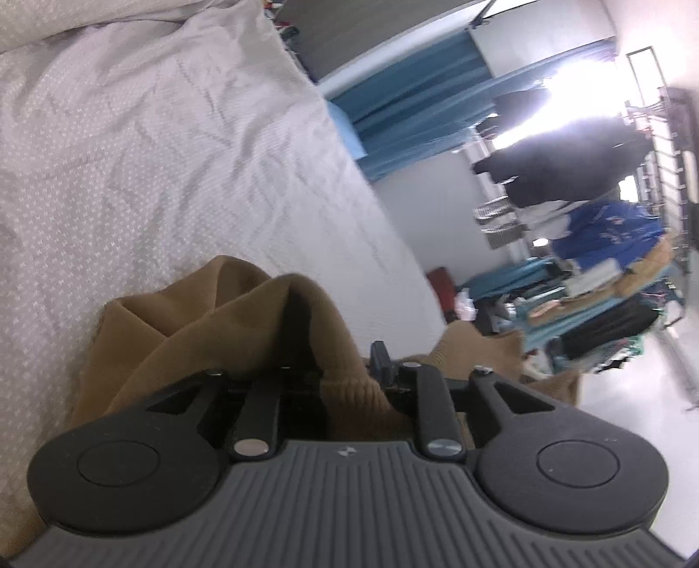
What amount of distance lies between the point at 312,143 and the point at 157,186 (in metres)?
0.366

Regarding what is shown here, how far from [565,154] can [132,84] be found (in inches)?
52.46

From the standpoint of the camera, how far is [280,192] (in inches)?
15.47

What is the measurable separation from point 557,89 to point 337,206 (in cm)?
170.2

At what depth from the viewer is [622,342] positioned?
1419 mm

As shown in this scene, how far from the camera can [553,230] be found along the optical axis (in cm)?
147.0

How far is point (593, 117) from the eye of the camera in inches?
37.57

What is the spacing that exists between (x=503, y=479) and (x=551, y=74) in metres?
2.150

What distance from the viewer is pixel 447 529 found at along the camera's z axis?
0.040 meters

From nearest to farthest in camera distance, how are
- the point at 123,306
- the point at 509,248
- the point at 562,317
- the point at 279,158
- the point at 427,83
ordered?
the point at 123,306 → the point at 279,158 → the point at 562,317 → the point at 427,83 → the point at 509,248

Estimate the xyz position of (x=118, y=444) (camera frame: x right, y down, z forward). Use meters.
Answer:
(-0.051, 0.037, 0.051)

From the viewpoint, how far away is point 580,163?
3.248ft

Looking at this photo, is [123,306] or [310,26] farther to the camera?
[310,26]

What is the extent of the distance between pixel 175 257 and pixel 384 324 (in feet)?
1.152

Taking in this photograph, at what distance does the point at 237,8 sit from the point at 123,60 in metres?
0.311

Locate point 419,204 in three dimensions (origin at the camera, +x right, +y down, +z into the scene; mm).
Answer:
(460, -475, 2186)

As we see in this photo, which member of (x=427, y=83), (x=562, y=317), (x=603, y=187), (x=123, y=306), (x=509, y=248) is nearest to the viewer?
(x=123, y=306)

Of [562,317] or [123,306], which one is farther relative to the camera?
[562,317]

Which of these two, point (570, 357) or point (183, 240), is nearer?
point (183, 240)

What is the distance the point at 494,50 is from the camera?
1488 mm

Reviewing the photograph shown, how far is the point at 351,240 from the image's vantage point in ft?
1.719

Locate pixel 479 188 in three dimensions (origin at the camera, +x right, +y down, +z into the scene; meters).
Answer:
(0.857, -0.579, 2.056)

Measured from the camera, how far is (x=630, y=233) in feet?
3.634
